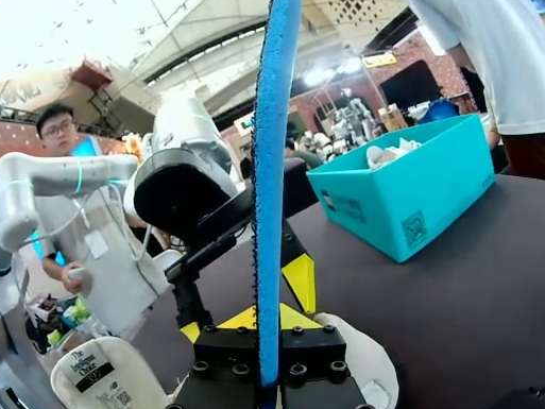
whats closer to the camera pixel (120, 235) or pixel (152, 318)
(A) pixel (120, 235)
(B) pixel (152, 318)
B
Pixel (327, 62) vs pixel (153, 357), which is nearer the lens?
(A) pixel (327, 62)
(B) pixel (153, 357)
B
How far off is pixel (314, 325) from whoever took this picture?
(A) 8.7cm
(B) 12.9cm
A
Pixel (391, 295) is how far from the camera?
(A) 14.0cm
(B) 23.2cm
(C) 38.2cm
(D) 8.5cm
B
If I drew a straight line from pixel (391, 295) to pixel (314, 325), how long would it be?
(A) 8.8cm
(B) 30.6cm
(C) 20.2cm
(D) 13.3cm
C
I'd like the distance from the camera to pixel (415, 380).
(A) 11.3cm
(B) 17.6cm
A
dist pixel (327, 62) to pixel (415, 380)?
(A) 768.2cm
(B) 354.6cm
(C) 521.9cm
A
